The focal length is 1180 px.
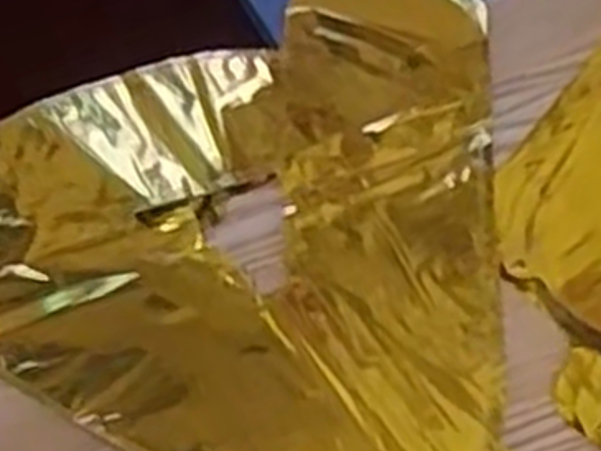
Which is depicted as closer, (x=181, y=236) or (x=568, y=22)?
(x=181, y=236)

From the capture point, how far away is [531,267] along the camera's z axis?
55.1cm

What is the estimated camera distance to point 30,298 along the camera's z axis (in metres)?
0.52

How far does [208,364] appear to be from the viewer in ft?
1.63

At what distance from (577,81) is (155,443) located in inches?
12.78

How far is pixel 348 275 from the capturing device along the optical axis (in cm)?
54.3

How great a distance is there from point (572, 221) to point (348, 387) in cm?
15.4

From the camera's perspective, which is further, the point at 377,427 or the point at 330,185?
the point at 330,185

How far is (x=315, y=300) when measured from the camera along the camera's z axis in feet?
1.74

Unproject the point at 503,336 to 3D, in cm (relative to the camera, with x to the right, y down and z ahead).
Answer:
(9.1, 5.0, 52.9)

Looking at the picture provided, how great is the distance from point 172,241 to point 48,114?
10.5cm

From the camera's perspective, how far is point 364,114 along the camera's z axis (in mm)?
608

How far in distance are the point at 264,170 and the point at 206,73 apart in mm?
66

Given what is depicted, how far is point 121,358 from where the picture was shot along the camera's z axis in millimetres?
502

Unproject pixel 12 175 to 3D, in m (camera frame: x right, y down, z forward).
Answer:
(-0.138, -0.024, 0.565)

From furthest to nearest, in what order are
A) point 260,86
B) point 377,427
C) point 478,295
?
1. point 260,86
2. point 478,295
3. point 377,427

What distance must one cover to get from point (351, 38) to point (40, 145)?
18.0 centimetres

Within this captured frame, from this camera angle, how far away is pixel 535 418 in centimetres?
50.2

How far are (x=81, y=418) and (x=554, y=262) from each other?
0.23m

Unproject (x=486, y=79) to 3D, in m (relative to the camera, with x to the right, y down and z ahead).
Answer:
(0.100, -0.078, 0.646)

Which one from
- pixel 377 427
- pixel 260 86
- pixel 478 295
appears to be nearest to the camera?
pixel 377 427

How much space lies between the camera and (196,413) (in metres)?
0.48

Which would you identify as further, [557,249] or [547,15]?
[547,15]
